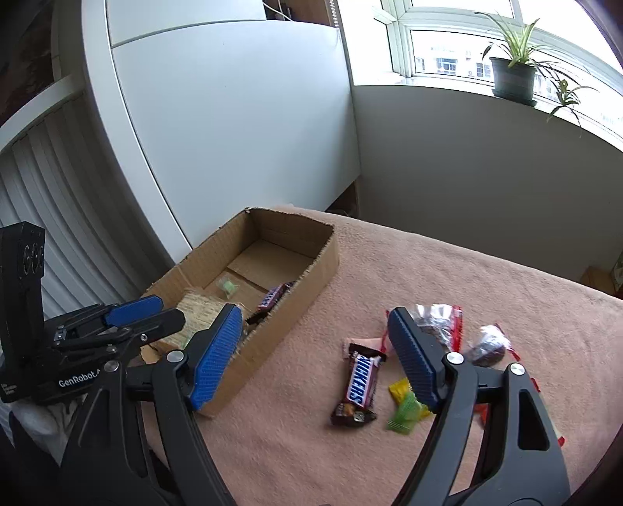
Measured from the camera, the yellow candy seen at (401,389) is 18.0 centimetres away.
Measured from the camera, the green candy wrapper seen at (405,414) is 15.5 centimetres away.
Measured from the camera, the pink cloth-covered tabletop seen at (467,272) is 26.4 centimetres away.
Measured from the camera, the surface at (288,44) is 37.3 centimetres away.
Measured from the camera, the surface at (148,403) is 19.1 centimetres away.
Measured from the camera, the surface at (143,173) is 24.7 centimetres away.
